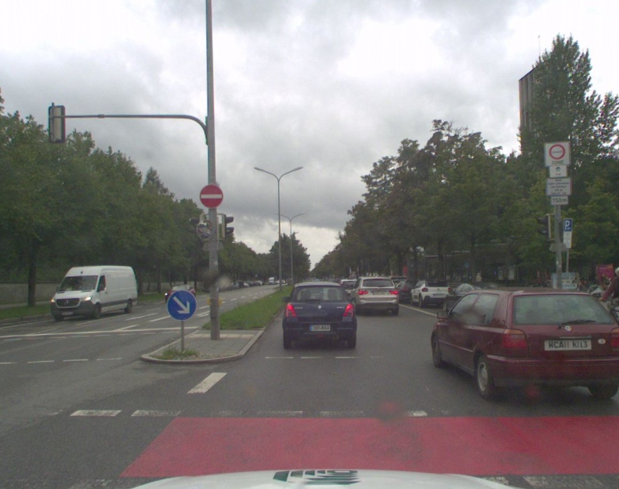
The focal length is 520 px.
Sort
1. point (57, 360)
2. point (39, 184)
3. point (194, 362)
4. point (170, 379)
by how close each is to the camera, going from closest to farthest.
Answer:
point (170, 379)
point (194, 362)
point (57, 360)
point (39, 184)

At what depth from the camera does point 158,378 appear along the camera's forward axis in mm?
7952

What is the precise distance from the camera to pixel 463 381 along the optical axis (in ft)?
24.5

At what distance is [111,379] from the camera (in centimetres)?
791

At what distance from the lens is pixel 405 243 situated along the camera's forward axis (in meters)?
40.5

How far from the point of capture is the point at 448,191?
1017 inches

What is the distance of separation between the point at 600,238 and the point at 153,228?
36.8 metres

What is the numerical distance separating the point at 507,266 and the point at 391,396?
128 ft

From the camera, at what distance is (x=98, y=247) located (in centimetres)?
3975

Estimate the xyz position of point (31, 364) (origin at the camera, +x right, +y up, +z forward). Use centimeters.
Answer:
(-549, -234, 1005)

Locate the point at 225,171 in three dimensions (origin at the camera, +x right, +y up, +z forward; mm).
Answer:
(-2064, 1785, 12922)

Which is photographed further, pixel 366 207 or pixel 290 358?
pixel 366 207

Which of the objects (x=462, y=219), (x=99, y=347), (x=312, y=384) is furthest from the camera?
(x=462, y=219)

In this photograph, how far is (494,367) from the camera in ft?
19.6

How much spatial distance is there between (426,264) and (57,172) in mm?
48513

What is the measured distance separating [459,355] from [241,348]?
5.31 m

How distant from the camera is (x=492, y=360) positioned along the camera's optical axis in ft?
20.4

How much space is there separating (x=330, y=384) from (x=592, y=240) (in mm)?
24365

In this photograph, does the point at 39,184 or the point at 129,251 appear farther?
the point at 129,251

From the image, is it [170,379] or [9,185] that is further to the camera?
[9,185]

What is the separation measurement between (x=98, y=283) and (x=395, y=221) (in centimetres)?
1913

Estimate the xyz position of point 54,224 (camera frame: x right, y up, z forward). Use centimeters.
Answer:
(-1508, 114, 3058)

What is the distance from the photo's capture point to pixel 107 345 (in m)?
12.7
